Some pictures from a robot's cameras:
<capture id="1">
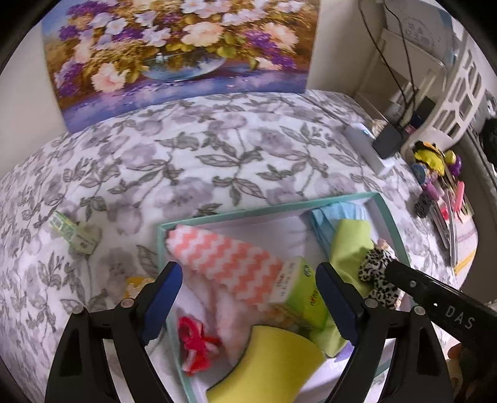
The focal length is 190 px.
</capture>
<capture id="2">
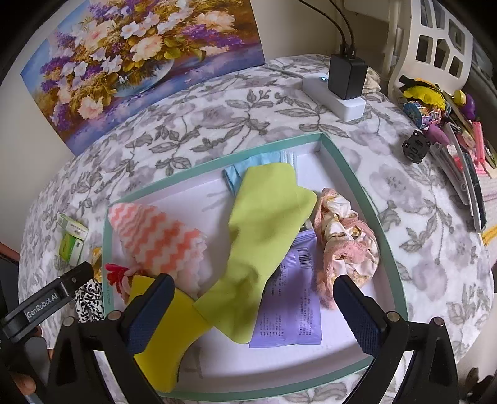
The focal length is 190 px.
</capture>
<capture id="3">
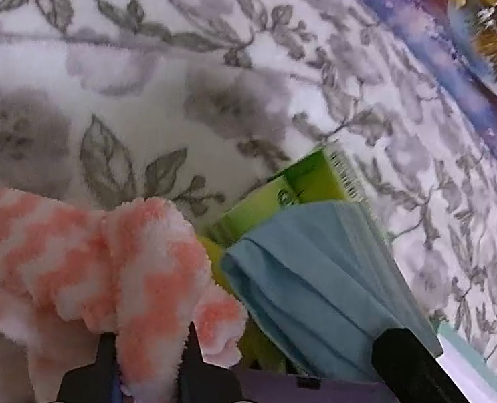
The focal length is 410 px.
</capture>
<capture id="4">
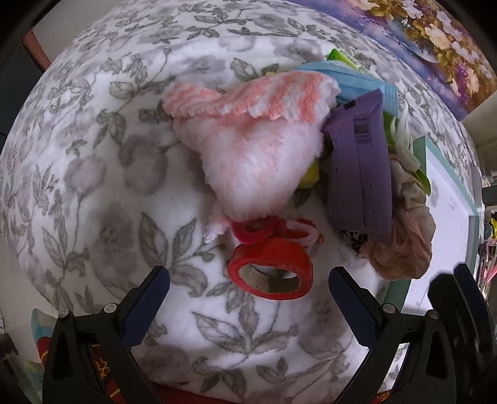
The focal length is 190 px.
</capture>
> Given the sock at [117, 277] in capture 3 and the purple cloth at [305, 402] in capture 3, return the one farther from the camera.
the purple cloth
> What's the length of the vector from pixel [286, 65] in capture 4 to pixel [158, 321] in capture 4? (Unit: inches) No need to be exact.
roughly 12 inches
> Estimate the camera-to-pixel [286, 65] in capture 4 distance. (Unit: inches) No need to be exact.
roughly 7 inches
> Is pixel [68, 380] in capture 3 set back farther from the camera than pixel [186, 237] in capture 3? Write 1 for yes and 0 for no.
0
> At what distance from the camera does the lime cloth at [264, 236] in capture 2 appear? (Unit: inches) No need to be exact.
roughly 5 inches
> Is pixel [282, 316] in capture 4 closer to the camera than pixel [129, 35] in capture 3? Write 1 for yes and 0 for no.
1
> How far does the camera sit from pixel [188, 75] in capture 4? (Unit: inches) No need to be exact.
roughly 6 inches
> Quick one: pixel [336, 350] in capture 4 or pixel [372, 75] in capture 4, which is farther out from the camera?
pixel [372, 75] in capture 4
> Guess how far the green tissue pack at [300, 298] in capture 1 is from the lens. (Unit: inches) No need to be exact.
roughly 6 inches
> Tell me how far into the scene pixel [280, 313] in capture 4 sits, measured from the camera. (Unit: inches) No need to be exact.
roughly 6 inches
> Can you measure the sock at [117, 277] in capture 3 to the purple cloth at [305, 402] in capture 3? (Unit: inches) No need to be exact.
roughly 3 inches
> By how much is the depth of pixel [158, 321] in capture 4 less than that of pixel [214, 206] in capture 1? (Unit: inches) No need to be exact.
4 inches
